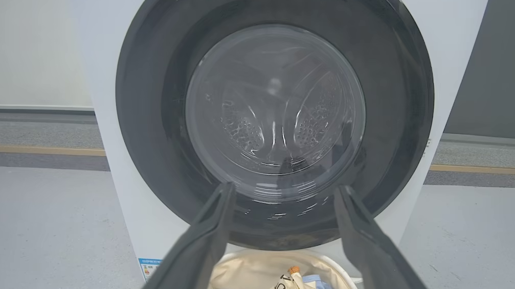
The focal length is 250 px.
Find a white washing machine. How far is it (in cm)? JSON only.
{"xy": [274, 88], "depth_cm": 43.0}
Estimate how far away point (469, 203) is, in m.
1.151
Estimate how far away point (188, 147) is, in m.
0.453
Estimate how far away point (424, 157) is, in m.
0.477
